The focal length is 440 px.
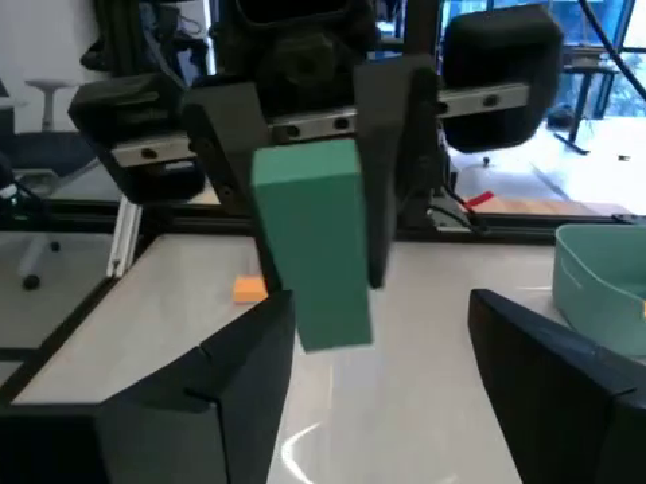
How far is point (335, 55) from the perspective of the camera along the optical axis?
170 mm

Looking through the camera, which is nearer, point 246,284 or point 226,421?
point 226,421

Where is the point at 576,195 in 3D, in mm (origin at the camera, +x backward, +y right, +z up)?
(-2887, 1748, 319)

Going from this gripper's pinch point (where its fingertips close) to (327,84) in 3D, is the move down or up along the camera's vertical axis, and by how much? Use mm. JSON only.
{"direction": "up", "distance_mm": 81}

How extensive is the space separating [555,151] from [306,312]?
4.36 metres

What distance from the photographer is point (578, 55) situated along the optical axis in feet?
12.10

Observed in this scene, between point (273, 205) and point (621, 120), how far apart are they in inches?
202.09

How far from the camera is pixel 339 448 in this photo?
0.32m

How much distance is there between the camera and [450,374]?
383 millimetres

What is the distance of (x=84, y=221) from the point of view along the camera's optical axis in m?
0.63

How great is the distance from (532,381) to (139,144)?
0.558ft

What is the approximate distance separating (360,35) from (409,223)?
450 mm

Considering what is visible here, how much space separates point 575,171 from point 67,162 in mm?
3433

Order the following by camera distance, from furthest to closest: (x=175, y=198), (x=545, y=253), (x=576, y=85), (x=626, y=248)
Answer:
(x=576, y=85) → (x=545, y=253) → (x=626, y=248) → (x=175, y=198)

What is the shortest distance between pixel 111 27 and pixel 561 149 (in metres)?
4.17

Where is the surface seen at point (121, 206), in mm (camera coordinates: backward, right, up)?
(-566, -252, 45)

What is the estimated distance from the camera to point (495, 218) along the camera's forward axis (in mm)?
637

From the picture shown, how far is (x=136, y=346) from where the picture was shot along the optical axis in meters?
0.42

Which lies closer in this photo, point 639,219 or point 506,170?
point 639,219

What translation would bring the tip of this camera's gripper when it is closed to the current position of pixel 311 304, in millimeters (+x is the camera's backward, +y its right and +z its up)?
(-22, -21, -1)

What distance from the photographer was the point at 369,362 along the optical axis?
0.40 meters

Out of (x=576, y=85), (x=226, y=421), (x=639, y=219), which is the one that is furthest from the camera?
(x=576, y=85)

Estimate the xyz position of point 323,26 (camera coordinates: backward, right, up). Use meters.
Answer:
(-0.171, 0.001, 0.085)

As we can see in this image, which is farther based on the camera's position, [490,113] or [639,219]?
[639,219]

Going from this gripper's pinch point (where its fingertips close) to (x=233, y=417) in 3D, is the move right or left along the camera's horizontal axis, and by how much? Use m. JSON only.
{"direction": "left", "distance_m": 0.030}

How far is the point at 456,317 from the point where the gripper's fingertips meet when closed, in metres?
0.37

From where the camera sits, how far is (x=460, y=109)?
175 millimetres
